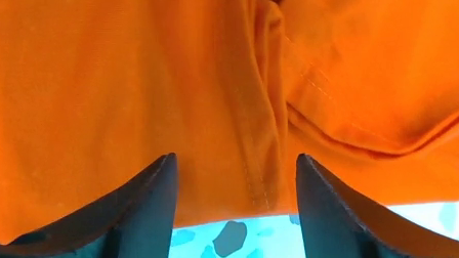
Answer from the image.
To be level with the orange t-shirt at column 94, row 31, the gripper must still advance 4 centimetres.
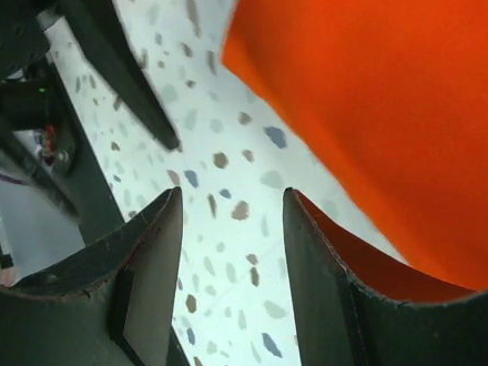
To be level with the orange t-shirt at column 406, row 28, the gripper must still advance 6 centimetres.
